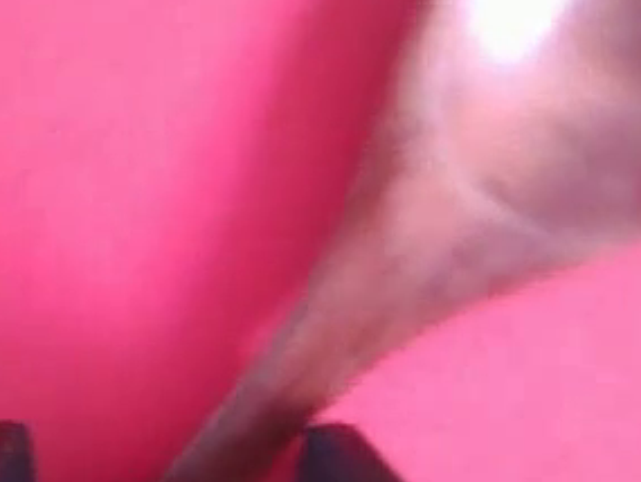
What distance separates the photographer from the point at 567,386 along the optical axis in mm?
127

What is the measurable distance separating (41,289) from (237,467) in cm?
3.0

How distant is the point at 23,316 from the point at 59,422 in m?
0.013

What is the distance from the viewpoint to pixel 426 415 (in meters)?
0.128

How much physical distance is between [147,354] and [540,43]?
2.16 inches

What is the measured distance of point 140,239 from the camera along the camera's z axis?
12.5 cm

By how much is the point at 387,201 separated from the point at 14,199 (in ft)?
0.140

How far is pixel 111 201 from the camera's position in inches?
4.92

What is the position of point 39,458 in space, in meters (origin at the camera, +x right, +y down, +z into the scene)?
(-0.033, 0.026, 0.129)

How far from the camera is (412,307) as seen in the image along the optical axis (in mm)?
124

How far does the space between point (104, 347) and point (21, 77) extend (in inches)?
1.29

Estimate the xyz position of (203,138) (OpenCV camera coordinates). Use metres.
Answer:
(-0.013, -0.011, 0.123)

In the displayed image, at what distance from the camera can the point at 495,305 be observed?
126 millimetres

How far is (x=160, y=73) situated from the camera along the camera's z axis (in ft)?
0.402

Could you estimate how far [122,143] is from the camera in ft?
0.407

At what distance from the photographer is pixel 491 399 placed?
127mm

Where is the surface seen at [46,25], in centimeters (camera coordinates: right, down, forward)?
(-3.1, -2.4, 12.2)
